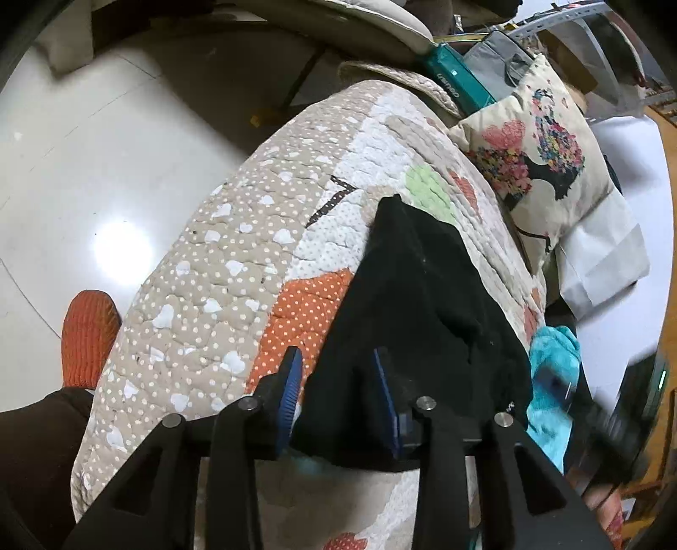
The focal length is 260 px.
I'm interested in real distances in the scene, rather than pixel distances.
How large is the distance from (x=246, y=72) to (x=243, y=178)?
28.38 inches

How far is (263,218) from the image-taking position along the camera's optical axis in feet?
0.596

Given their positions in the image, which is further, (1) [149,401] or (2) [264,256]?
(2) [264,256]

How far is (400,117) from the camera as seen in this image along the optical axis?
0.300 meters

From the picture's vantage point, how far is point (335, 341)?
0.163 m

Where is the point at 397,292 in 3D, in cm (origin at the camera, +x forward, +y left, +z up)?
(18.0, -4.2, -0.5)

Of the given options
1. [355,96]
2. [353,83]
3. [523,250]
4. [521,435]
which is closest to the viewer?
[521,435]

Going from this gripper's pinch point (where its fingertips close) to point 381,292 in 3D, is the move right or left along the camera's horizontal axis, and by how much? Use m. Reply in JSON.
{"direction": "right", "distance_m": 0.030}

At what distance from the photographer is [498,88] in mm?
468

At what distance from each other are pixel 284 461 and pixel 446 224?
24.9 cm

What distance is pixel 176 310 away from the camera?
0.144m

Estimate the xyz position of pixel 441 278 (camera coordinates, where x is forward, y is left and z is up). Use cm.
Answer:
(20.9, -8.8, 0.6)

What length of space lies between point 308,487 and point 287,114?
2.295ft

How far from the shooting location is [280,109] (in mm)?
523

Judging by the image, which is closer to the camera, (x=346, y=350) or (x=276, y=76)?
(x=346, y=350)

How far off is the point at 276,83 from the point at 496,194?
734 mm

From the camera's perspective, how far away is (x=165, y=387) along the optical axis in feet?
0.391

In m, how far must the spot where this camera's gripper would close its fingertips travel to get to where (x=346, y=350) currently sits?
0.030

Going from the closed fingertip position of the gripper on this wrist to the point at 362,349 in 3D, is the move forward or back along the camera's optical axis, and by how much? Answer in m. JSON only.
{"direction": "forward", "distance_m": 0.030}

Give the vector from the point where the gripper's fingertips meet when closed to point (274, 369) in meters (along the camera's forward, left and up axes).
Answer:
(0.014, 0.037, -0.015)

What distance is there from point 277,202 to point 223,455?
0.177 m

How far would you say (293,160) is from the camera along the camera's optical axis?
0.215m

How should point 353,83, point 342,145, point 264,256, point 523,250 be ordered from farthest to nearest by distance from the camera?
point 523,250, point 353,83, point 342,145, point 264,256

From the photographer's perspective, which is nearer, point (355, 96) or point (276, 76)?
point (355, 96)

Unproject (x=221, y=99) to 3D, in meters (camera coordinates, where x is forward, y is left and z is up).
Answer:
(0.520, 0.316, 0.504)

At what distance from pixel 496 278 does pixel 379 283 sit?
0.298 m

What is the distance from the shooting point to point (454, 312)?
0.200 meters
